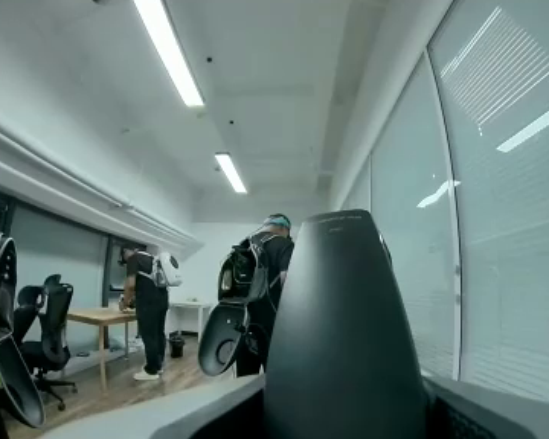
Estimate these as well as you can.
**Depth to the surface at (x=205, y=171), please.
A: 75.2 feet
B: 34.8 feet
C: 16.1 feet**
C

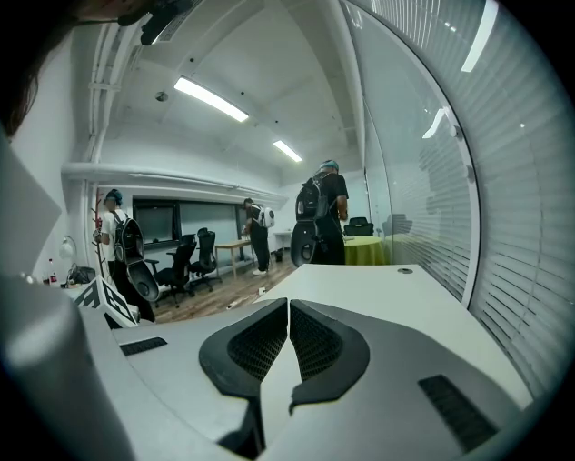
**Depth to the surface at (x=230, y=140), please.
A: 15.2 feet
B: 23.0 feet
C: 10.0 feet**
C

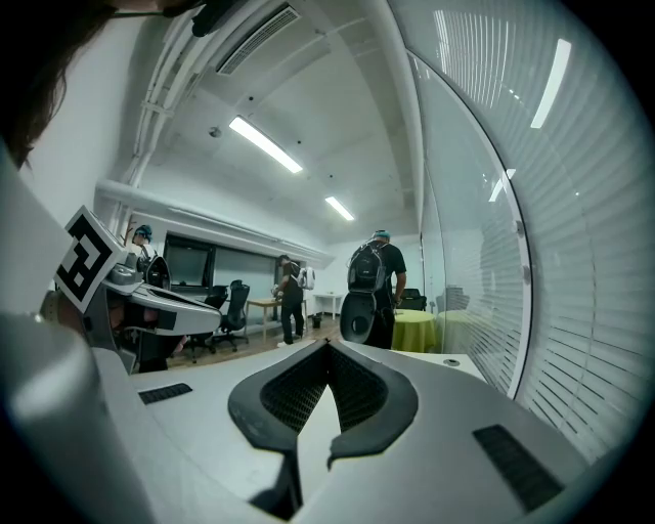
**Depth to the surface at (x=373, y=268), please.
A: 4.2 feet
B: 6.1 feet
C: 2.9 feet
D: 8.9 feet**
A

